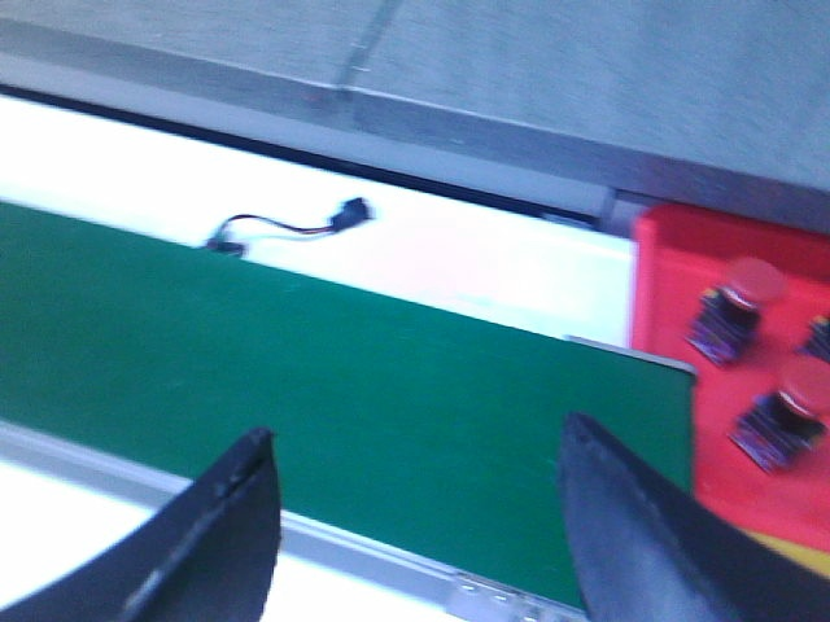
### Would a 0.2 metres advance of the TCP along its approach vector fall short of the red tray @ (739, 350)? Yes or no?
Yes

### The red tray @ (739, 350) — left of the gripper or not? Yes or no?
No

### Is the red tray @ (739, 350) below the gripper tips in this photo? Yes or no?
No

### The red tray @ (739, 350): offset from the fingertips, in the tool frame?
Right by 0.225 metres, down by 0.123 metres, forward by 0.312 metres

